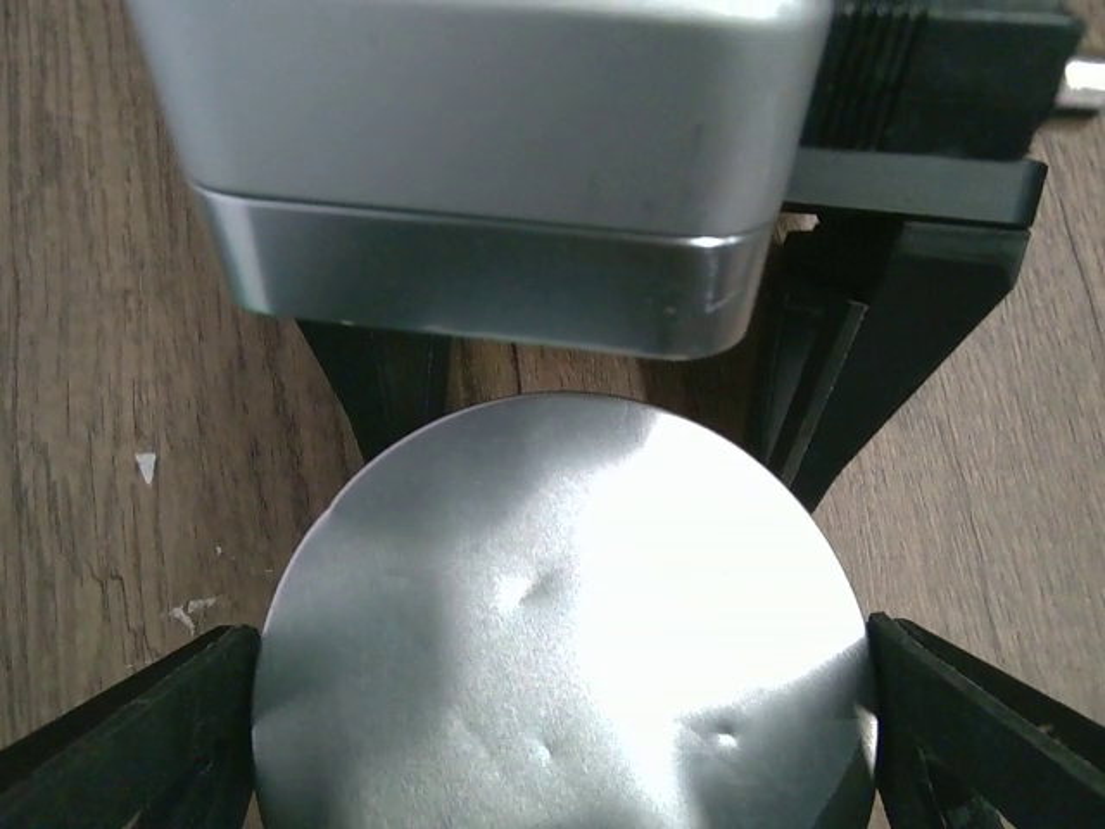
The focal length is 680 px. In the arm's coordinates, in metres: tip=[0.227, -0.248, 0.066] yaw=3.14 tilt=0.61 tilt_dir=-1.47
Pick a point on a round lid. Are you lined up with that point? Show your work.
Round lid: at (565, 613)
Where the gripper would land if lowered vertically: (563, 667)
Error right in the image: about 0.001 m
Error up in the image: about 0.009 m
Image right, in the arm's axes = (cos(yaw), sin(yaw)) = (cos(3.14), sin(3.14)) = (-1.000, 0.002)
Image up, in the arm's axes = (-sin(yaw), cos(yaw)) = (-0.002, -1.000)
Move = error right * image right + error up * image up = 0.001 * (-1.000, 0.002) + 0.009 * (-0.002, -1.000) = (-0.001, -0.009) m
Target = tip + move = (0.227, -0.248) + (-0.001, -0.009) = (0.226, -0.257) m
Distance to move = sqrt((-0.001)^2 + (-0.009)^2) = 0.009 m
Lined up (within 0.02 m)? 0.009 < 0.02, so yes
